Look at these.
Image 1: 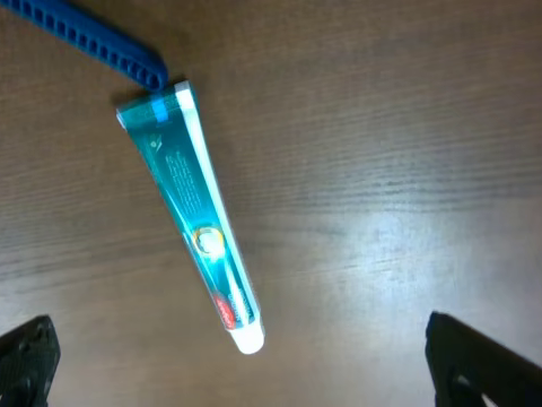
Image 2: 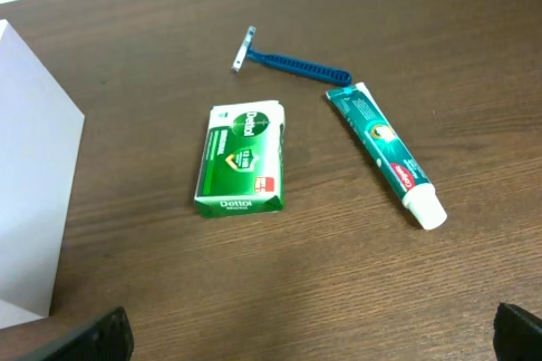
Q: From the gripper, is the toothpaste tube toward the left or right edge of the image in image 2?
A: right
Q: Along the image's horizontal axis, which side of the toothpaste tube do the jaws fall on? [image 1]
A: right
